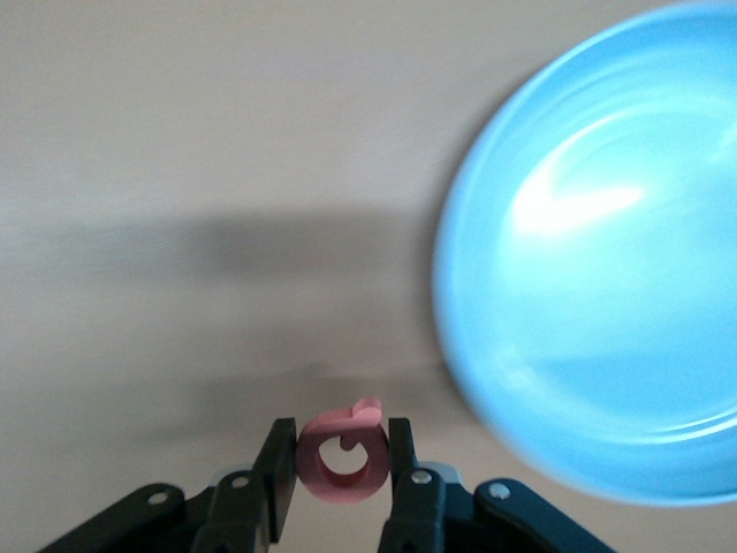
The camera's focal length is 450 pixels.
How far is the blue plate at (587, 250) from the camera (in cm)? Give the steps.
Actual size ≈ 18.4 cm
Edges: (585, 43), (585, 489)
Size in pixels = 489 − 43 = 446 px
Distance from the camera = focal length × actual size ÷ size in pixels = 450 × 18.4 ÷ 446 = 18.6 cm
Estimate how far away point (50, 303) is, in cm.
21.3
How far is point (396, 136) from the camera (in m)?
0.196
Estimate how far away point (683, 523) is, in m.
0.214
